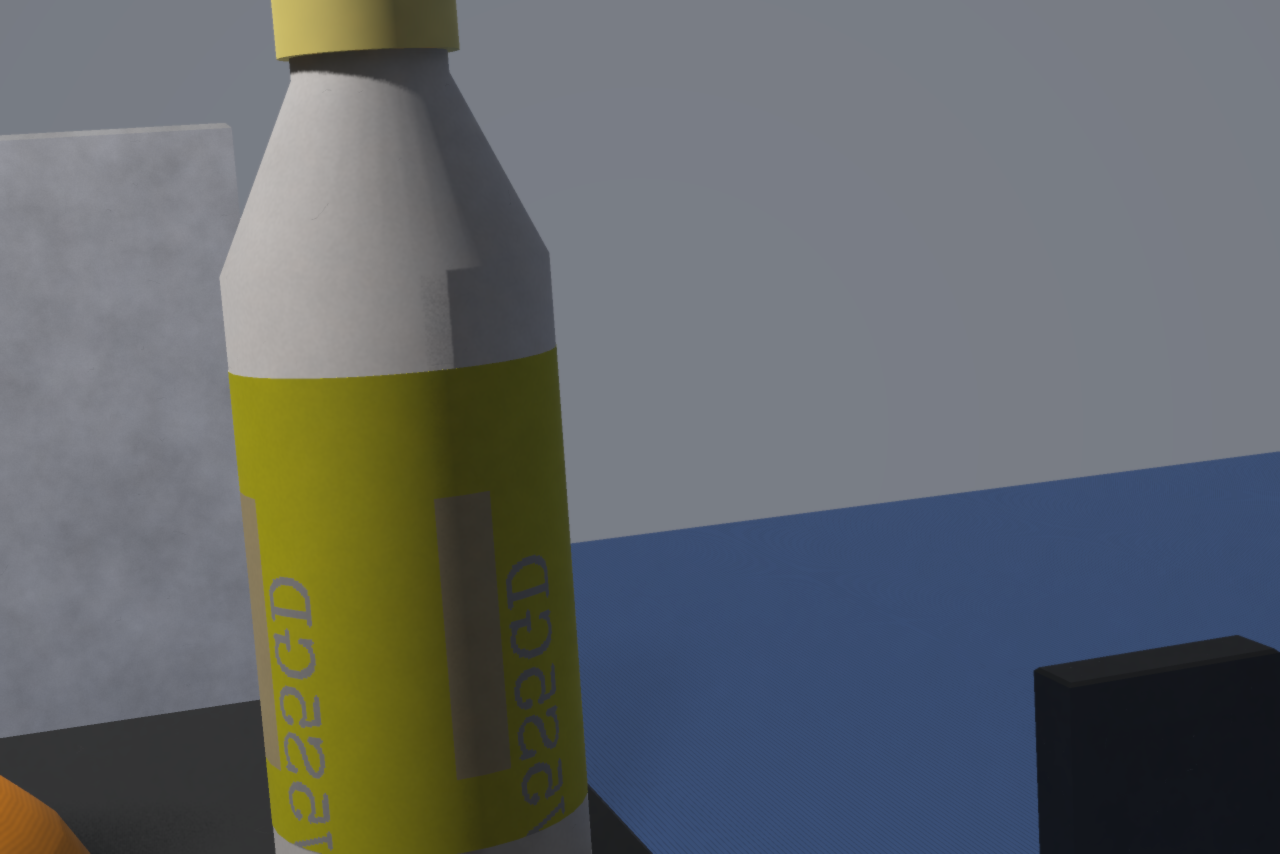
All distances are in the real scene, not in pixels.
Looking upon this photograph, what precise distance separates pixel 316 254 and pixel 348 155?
0.017m

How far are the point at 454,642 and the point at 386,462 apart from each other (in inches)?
1.22

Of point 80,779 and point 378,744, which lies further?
point 80,779

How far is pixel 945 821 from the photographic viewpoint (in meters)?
2.767

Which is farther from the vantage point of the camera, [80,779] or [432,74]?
[80,779]

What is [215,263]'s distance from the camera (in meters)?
1.375

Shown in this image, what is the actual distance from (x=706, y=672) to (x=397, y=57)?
3389 millimetres

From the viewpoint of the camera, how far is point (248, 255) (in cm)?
29.1

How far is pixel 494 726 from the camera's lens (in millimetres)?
296

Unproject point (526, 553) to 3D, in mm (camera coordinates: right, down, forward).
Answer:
(-18, 20, 297)

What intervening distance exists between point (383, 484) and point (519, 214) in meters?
0.050

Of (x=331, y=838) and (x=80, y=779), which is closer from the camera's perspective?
(x=331, y=838)

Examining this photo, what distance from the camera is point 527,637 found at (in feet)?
0.979

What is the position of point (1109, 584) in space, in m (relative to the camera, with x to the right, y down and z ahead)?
(1.052, 0.353, 4.118)

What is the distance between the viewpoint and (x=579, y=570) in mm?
4595

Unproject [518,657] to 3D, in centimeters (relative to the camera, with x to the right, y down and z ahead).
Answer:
(-2.0, 3.7, 29.7)

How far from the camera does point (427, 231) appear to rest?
0.934 ft

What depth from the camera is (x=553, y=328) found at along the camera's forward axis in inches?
12.10

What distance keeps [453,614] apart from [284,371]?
1.83 inches

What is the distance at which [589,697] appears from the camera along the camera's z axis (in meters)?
3.516

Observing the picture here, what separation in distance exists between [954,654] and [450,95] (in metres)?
3.449
